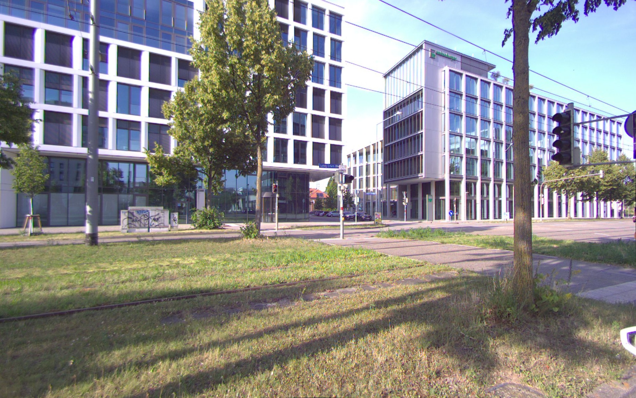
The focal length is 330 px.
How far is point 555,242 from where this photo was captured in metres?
11.9

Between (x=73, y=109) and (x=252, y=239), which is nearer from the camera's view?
(x=252, y=239)

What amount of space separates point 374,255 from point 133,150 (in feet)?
102

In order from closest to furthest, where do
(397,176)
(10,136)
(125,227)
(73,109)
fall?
1. (10,136)
2. (125,227)
3. (73,109)
4. (397,176)

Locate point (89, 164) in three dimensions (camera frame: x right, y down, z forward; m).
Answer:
(-7.70, -1.19, 10.87)

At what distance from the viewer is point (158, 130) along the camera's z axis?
33.4 meters

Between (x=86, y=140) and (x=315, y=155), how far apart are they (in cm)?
3236

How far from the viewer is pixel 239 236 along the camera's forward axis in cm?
1334

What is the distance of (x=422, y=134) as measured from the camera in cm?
5304

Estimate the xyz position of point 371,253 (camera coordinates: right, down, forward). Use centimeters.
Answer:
(143, 142, 920)

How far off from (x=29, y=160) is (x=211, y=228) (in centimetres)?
1038

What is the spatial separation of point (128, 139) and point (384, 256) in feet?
105

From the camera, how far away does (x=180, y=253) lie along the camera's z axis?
9263 mm

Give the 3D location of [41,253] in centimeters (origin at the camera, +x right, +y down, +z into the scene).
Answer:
(-801, 145, 939)

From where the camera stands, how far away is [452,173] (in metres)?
55.3

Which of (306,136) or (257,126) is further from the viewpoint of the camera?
(306,136)

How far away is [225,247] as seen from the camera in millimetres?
10920

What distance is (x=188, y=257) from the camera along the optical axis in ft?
28.6

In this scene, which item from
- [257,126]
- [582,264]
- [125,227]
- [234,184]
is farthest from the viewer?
[234,184]

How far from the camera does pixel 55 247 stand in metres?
10.1

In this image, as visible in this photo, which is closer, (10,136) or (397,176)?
(10,136)

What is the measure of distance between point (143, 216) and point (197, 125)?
33.7 feet

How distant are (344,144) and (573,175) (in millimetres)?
35942
